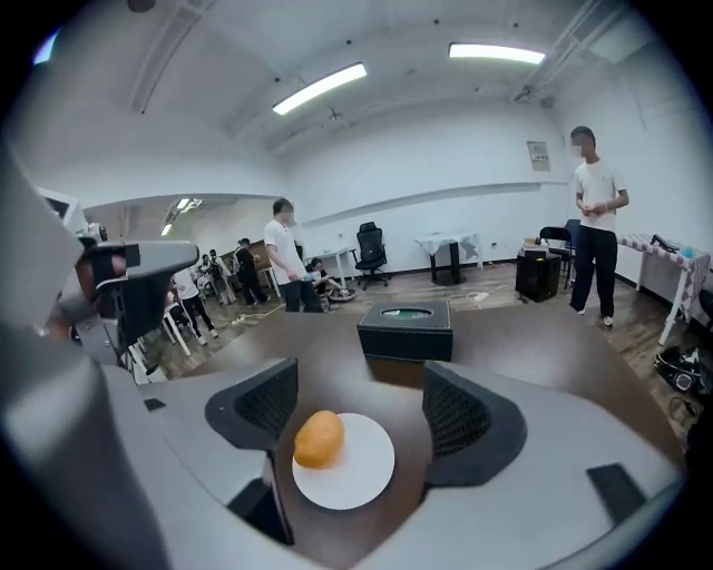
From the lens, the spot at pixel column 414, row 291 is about 2.59 metres away.
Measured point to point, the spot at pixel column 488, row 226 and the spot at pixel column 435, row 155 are 1.63 metres apart.
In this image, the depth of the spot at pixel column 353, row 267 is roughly 3.79 metres.
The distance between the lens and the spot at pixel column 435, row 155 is 2.48 metres.
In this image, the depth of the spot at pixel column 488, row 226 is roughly 2.63 metres.
